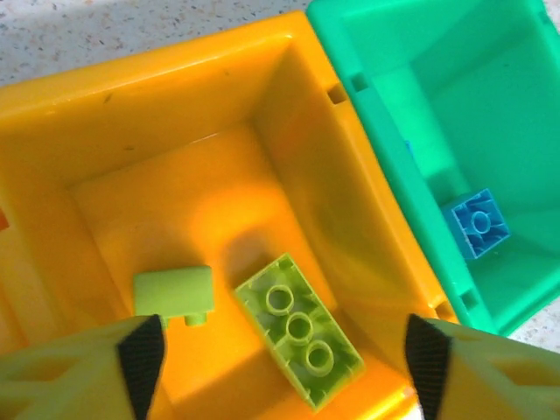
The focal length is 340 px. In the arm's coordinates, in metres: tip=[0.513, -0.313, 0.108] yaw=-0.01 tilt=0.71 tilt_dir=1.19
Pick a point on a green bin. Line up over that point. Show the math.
Green bin: at (411, 88)
Spot straight below the gripper: (241, 309)
Error right in the image ≈ 0.113 m
Error up in the image ≈ 0.136 m
Image right, in the arm's axes = (cos(yaw), sin(yaw)) = (cos(-0.01), sin(-0.01)) = (1.000, -0.010)
Image up, in the arm's axes = (-sin(yaw), cos(yaw)) = (0.010, 1.000)
Move = error right × image right + error up × image up = 0.113 × (1.000, -0.010) + 0.136 × (0.010, 1.000) = (0.114, 0.135) m
Goal = tip + move = (0.513, -0.313) + (0.114, 0.135) = (0.627, -0.178) m
Distance to move = √(0.114² + 0.135²) = 0.177 m
Already lined up (within 0.02 m)? 0.177 ≥ 0.02, so no
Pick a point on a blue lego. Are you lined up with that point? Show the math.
Blue lego: at (479, 223)
Spot straight below the gripper: (241, 309)
Error right in the image ≈ 0.142 m
Error up in the image ≈ 0.045 m
Image right, in the arm's axes = (cos(yaw), sin(yaw)) = (cos(-0.01), sin(-0.01)) = (1.000, -0.010)
Image up, in the arm's axes = (-sin(yaw), cos(yaw)) = (0.010, 1.000)
Move = error right × image right + error up × image up = 0.142 × (1.000, -0.010) + 0.045 × (0.010, 1.000) = (0.142, 0.044) m
Goal = tip + move = (0.513, -0.313) + (0.142, 0.044) = (0.655, -0.269) m
Distance to move = √(0.142² + 0.044²) = 0.149 m
Lined up (within 0.02 m)? 0.149 ≥ 0.02, so no
